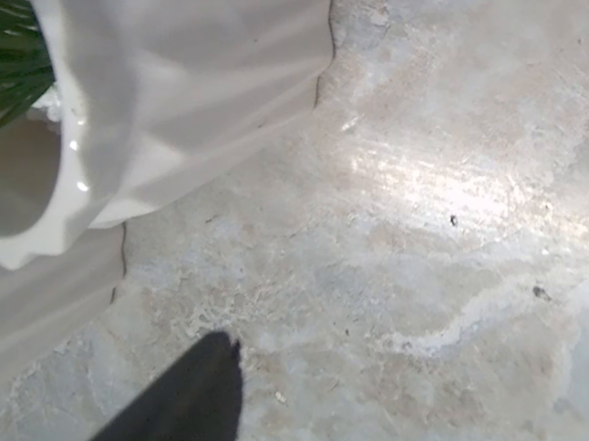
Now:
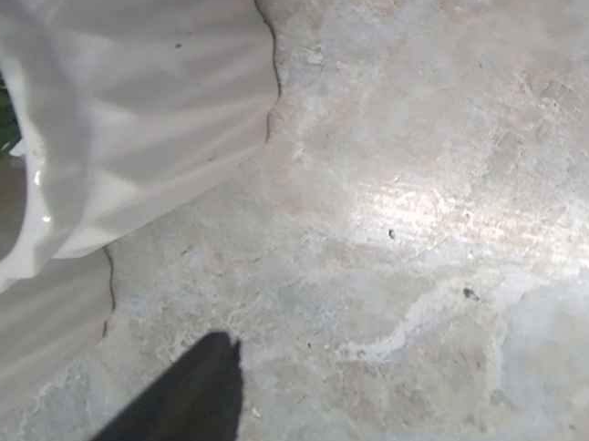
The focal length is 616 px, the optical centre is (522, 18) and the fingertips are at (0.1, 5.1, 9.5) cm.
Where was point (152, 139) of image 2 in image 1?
[202, 100]
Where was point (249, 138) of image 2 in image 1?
[298, 104]
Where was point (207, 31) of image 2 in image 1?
out of view
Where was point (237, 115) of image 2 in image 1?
[291, 77]
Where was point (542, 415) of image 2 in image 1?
out of view
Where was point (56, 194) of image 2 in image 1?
[95, 160]
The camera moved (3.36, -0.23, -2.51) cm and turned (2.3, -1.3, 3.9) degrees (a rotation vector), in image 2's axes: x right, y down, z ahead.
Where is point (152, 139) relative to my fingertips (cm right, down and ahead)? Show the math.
Same point in image 1: (202, 100)
Lens distortion: small
With the camera's turn undone = (202, 100) rotated by (-2.3, 1.3, -3.9) degrees = (225, 145)
Parallax in x = 225 − 152 = 73 px
Pixels from centre = 225 − 522 = -297 px
Depth = (focal length × move right − pixels from centre × move ahead) ÷ parallax = (616 × 3.36 − (-297) × (-2.51)) ÷ 73 = (2069.76 − 745.47) ÷ 73 = 1324.29 ÷ 73 = 18.1 cm
Right of the camera ≈ -10.9 cm
Down from the camera ≈ 3.3 cm
From the fingertips = (right, down, depth) − fingertips = (-10.9, 3.3, 18.1) − (0.1, 5.1, 9.5) = (-11.0, -1.8, 8.6) cm
If I closed now, would that point be between the fingertips? no
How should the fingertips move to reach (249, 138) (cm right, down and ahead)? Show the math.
Same point in image 1: (298, 104)
Lens distortion: small
With the camera's turn undone = (298, 104) rotated by (-2.3, 1.3, -3.9) degrees = (319, 143)
Parallax in x = 319 − 249 = 70 px
Pixels from centre = 319 − 522 = -203 px
Depth = (focal length × move right − pixels from centre × move ahead) ÷ parallax = (616 × 3.36 − (-203) × (-2.51)) ÷ 70 = (2069.76 − 509.53) ÷ 70 = 1560.23 ÷ 70 = 22.3 cm
Right of the camera ≈ -9.9 cm
Down from the camera ≈ 4.1 cm
From the fingertips = (right, down, depth) − fingertips = (-9.9, 4.1, 22.3) − (0.1, 5.1, 9.5) = (-10.0, -1.0, 12.8) cm
If I closed now, would that point be between the fingertips? no
